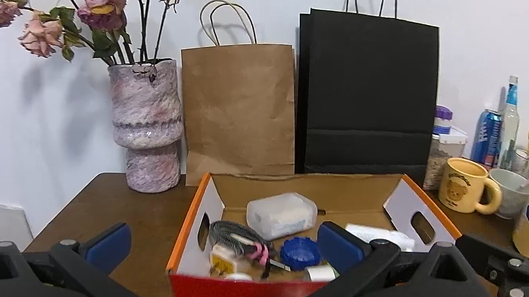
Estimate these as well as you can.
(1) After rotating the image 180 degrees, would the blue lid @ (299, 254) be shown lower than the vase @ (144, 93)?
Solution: No
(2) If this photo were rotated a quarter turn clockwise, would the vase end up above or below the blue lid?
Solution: Above
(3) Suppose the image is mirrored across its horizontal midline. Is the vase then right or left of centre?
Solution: Left
